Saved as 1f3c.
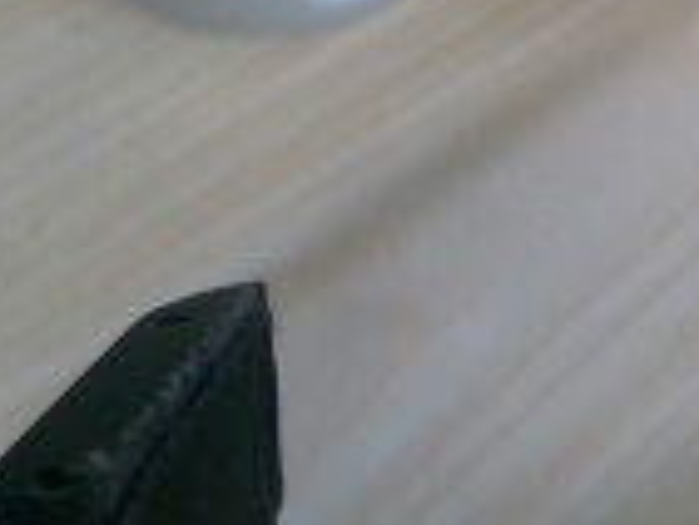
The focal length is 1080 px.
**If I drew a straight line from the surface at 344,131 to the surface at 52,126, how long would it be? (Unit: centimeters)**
4.4

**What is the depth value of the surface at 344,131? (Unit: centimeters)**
16.8

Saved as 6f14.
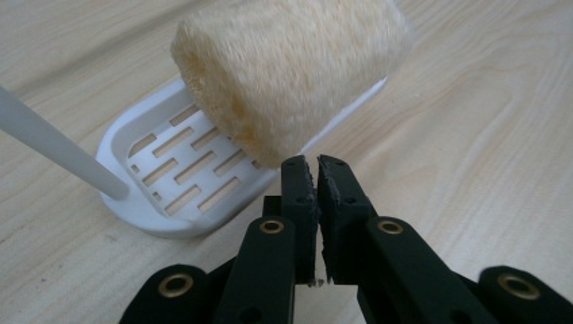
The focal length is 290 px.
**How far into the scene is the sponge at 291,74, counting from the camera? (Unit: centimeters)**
10.3

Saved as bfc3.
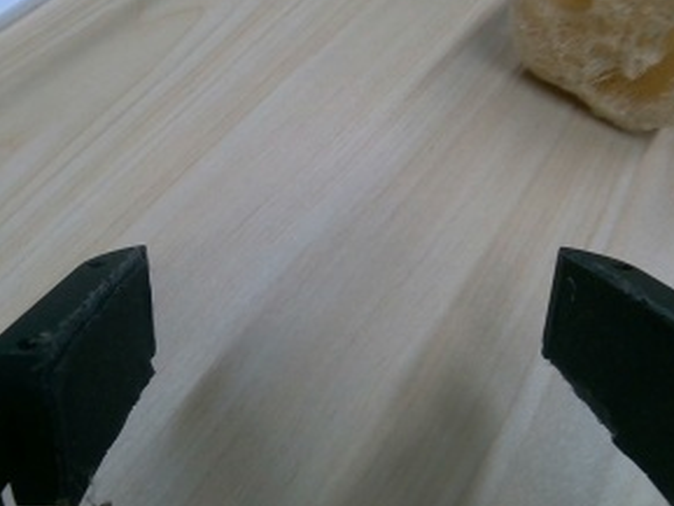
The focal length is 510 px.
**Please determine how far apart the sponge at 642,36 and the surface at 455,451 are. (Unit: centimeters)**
11.5

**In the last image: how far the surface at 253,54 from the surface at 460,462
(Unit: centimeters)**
14.0

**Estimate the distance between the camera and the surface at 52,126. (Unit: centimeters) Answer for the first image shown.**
17.5

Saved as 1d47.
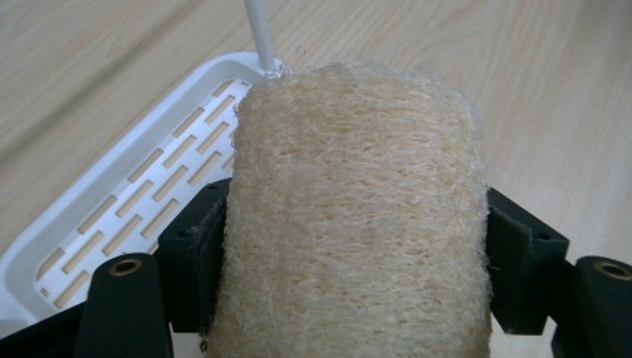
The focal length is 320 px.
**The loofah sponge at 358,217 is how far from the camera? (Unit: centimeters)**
5.7

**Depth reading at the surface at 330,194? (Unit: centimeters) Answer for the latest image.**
5.9

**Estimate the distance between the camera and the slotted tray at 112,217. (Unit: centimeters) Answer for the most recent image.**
15.5

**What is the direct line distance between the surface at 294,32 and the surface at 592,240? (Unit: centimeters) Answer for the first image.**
6.0

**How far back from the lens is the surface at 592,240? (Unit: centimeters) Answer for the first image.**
15.4

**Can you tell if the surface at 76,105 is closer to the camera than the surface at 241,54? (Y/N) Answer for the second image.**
N.

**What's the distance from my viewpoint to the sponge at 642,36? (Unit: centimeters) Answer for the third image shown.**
13.4

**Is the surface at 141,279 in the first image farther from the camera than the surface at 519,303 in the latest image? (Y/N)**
Y.

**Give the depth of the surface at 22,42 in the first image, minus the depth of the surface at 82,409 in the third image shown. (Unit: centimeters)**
11.6

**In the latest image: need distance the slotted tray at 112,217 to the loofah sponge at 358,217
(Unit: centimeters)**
14.5

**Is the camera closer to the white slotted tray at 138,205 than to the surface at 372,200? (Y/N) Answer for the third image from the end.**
Y.

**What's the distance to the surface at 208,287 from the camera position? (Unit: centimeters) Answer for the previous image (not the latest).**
13.1

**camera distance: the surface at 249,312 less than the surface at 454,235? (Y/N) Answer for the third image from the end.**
Y.

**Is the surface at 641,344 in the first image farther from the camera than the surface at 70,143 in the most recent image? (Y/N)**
N.

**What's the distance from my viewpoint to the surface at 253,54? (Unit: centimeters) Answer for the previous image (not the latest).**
17.2

